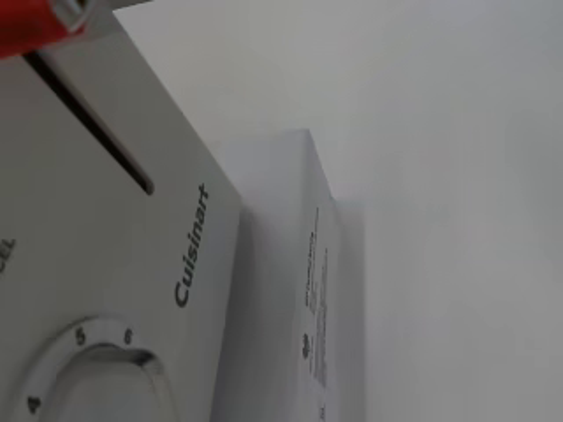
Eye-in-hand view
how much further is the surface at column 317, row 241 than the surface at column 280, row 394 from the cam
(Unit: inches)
2.2 in
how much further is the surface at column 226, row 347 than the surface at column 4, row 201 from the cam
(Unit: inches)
3.3 in
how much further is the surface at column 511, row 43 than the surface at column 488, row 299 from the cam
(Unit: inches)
3.1 in
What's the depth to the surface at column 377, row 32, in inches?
13.5 in
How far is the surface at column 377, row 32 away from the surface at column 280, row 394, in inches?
10.0 in
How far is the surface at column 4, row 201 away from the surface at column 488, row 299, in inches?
7.5 in
